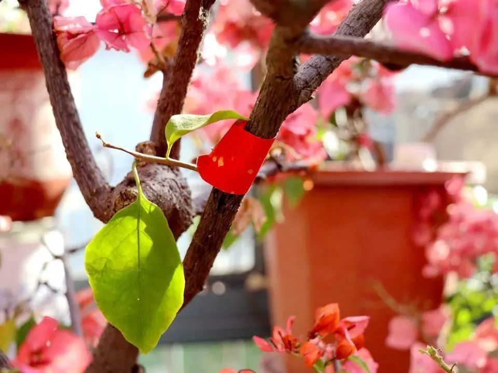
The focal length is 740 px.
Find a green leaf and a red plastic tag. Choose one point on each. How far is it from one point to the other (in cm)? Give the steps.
Green leaf: pixel (137, 271), depth ≈ 29.7 cm
Red plastic tag: pixel (234, 160), depth ≈ 30.9 cm
Gap in the image plane ≈ 5.9 cm
Depth gap = 30.9 - 29.7 = 1.2 cm
Straight-line distance = √(gap in the image plane² + depth gap²) = √(5.9² + 1.2²) = 6.0 cm
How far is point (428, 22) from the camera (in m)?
0.24
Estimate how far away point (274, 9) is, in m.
0.25
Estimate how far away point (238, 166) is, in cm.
30.8
